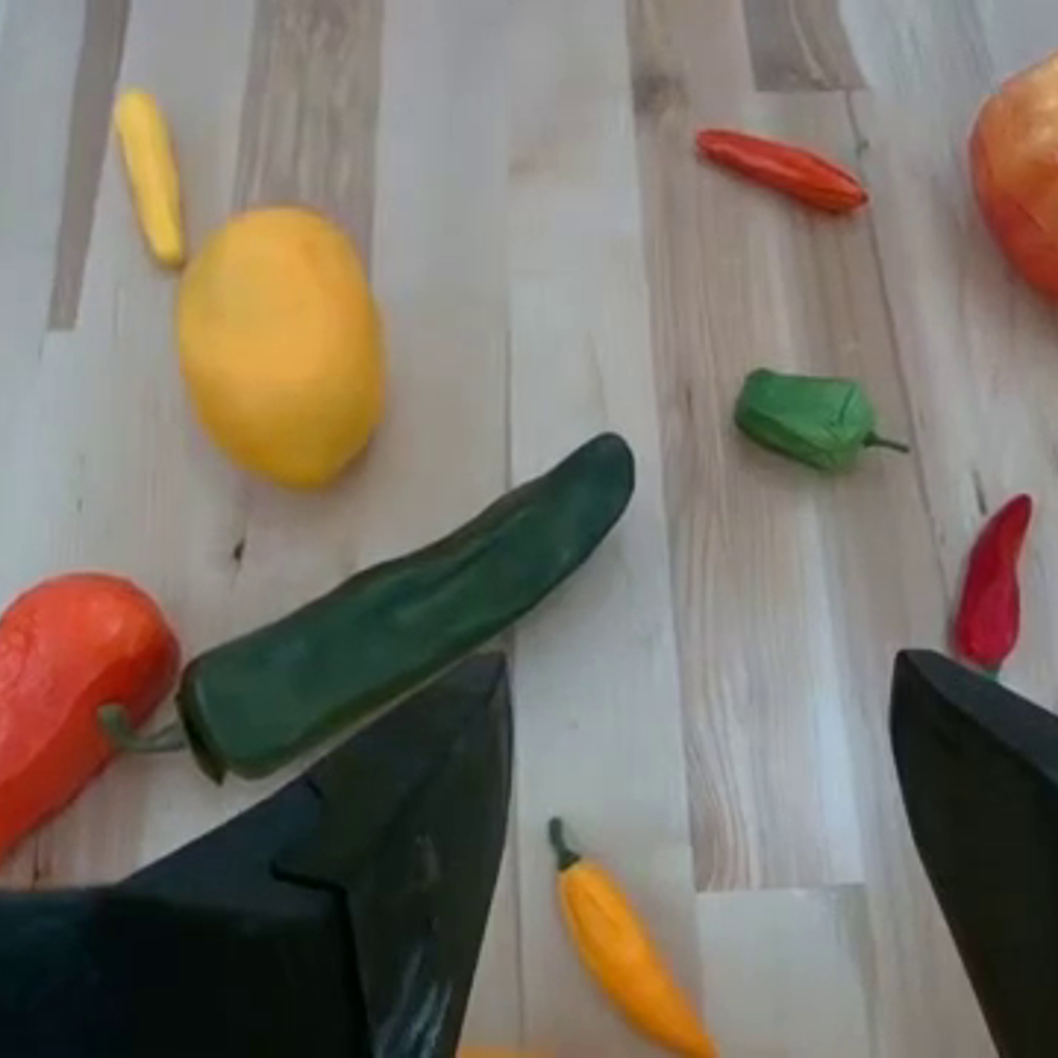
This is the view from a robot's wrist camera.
Operator: Estimate the actual length of the lemon at (283, 339). (in inches) Format: JSON
Robot: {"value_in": 3}
Operator: Would a 5 inches slot accommodate the lemon at (283, 339) widthwise? Format: JSON
Robot: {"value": true}
Operator: What depth does the camera see the lemon at (283, 339) at (inches)? Format: JSON
Robot: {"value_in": 9}
Operator: How far is the lemon at (283, 339) from the dark cucumber at (412, 601) (inches)? Format: JSON
Robot: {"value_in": 3}
